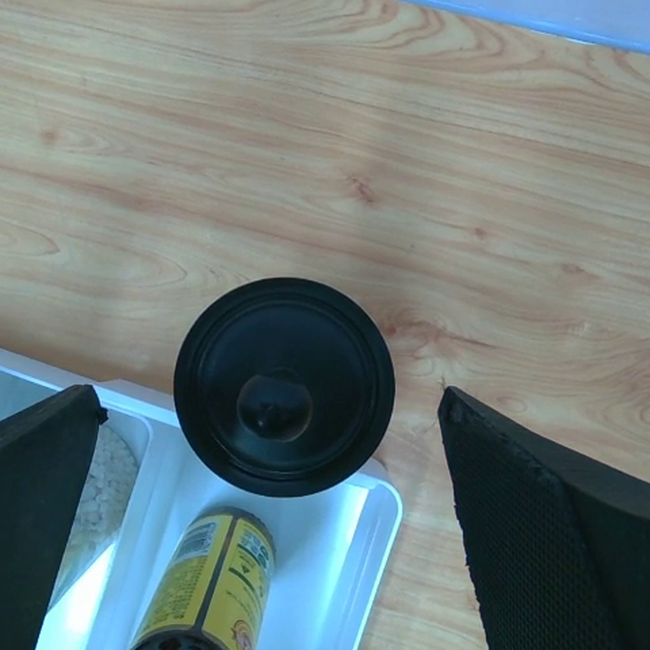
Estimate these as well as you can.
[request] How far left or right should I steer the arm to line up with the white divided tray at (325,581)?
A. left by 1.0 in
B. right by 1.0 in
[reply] B
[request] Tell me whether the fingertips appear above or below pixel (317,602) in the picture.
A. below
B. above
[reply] B
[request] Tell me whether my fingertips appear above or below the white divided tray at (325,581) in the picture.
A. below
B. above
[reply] B
